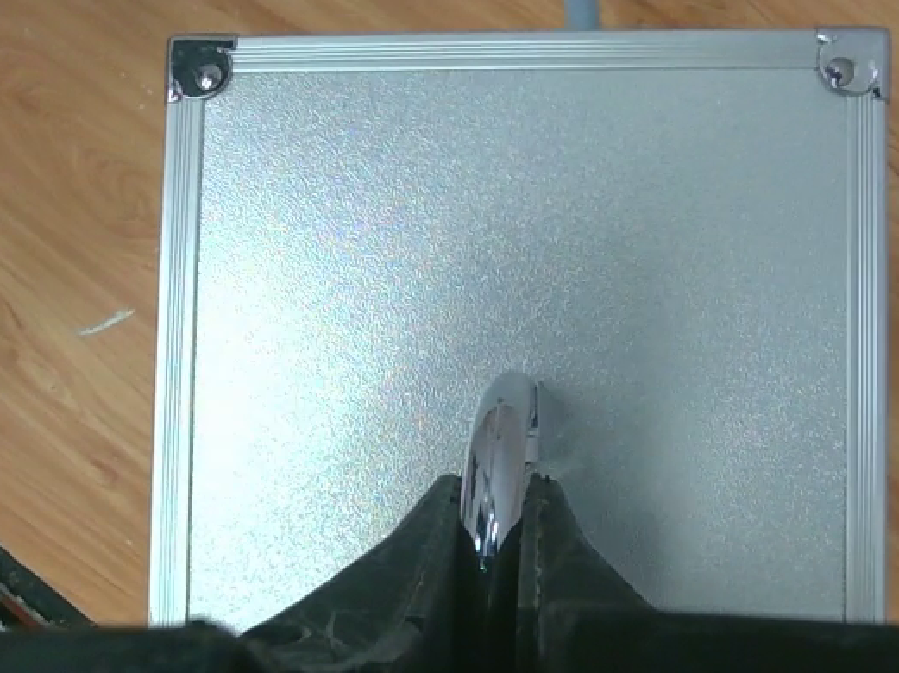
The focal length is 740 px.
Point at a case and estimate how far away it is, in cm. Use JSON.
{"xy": [561, 206], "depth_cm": 15.4}
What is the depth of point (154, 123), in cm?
33.9
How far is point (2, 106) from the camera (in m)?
0.345
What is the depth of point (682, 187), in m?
0.153
